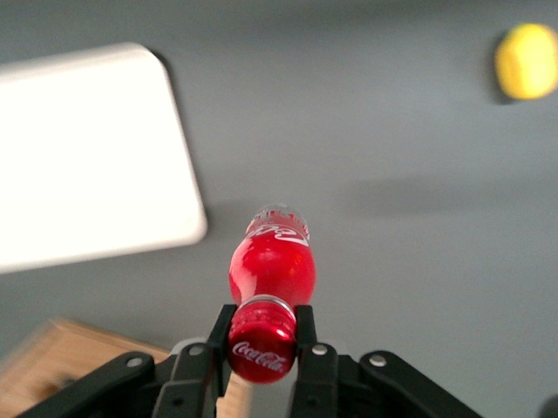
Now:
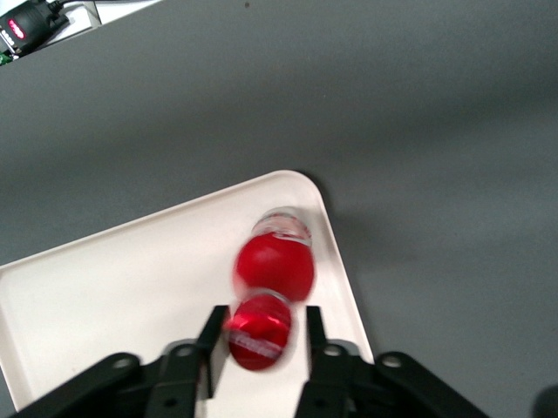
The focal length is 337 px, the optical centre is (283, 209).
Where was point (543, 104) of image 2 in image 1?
[326, 33]
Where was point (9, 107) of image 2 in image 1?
out of view
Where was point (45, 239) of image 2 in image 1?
out of view
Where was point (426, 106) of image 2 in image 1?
[249, 21]
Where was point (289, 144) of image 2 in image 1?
[148, 34]
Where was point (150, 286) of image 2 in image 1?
[42, 131]
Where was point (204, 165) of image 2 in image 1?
[82, 39]
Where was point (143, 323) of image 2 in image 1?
[38, 158]
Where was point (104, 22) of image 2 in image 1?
out of view
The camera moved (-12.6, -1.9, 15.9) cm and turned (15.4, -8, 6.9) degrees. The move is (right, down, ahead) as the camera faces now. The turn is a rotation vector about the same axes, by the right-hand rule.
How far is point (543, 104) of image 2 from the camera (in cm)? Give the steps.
Same point in image 1: (326, 33)
Lens distortion: small
With the camera's turn undone = (326, 33) rotated by (-15.4, 8, -6.9) degrees = (354, 127)
Shift in x = 354 - 543 = -189 px
Pixels from centre = 354 - 283 = 71 px
Depth = (focal length * move right - pixels from centre * move ahead) / shift = (337 * (-12.6) - 71 * 15.9) / (-189) = (-4246.2 - 1128.9) / (-189) = -5375.1 / (-189) = 28.4 cm
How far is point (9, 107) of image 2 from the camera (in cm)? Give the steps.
Same point in image 1: out of view, so can't triangulate
Depth by eye: about 33.0 cm
